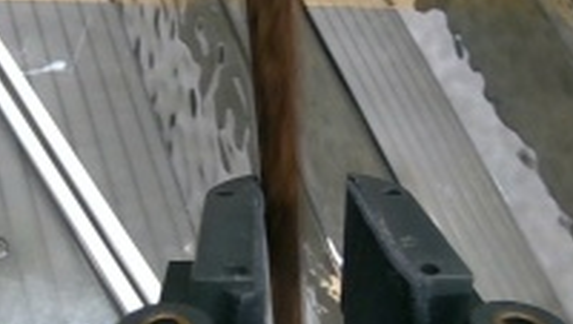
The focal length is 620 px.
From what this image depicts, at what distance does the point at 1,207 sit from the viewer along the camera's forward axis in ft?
0.702

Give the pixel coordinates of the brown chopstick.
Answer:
(267,55)

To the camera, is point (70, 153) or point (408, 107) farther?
point (408, 107)

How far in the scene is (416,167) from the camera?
1.076 ft

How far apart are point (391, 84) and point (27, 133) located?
0.661ft

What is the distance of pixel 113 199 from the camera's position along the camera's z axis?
236mm

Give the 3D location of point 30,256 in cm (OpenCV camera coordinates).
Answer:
(-8.9, 3.3, 20.9)

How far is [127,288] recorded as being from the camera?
21.6 cm

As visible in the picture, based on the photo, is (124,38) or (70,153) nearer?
(70,153)

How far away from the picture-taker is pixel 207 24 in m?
0.223

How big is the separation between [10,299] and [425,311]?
166 millimetres

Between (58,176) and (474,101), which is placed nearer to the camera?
(58,176)

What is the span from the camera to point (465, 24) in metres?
0.359

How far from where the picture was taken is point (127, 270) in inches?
8.64

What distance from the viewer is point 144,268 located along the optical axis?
221 mm

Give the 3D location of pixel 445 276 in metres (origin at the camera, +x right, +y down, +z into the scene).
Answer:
(0.019, 0.014, 0.076)

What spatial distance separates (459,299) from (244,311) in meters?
0.026

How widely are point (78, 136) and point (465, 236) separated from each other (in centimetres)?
19.4
